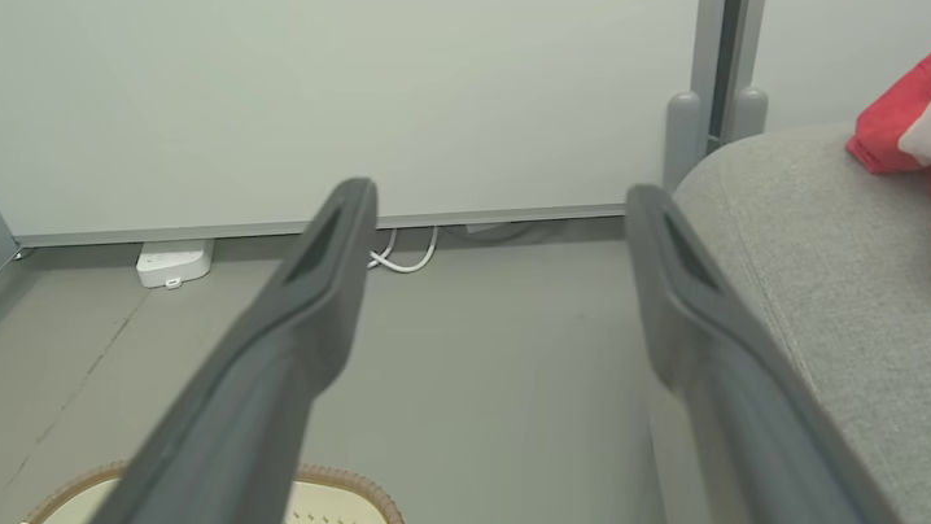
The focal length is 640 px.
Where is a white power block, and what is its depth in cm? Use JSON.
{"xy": [174, 261], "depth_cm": 91.2}
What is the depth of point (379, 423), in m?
0.695
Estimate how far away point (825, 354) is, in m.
0.303
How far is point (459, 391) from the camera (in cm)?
72.4
